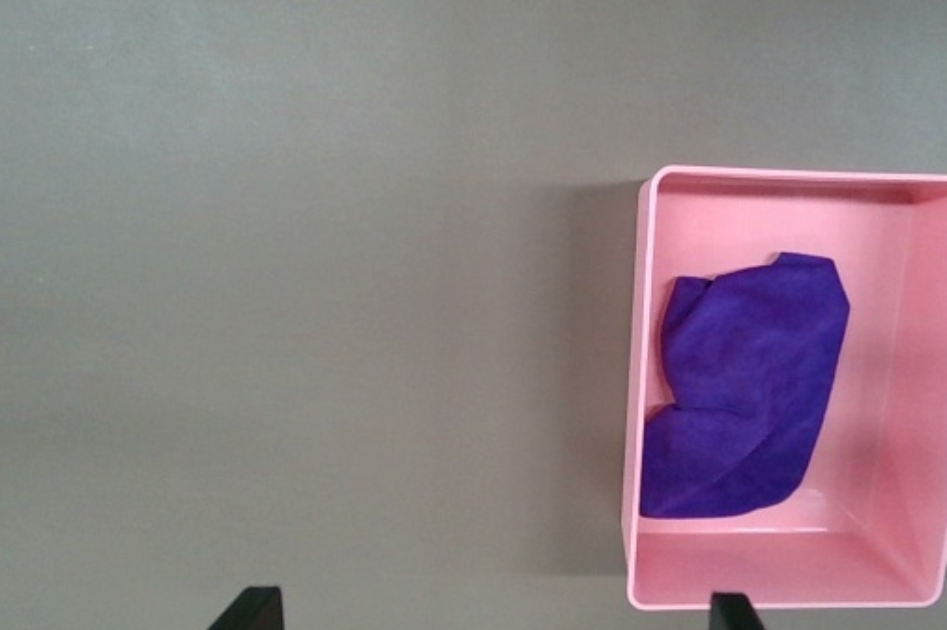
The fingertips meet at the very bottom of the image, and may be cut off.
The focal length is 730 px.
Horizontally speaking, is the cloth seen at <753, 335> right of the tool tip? Yes.
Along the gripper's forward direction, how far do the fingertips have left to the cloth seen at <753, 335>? About 405 millimeters, forward only.
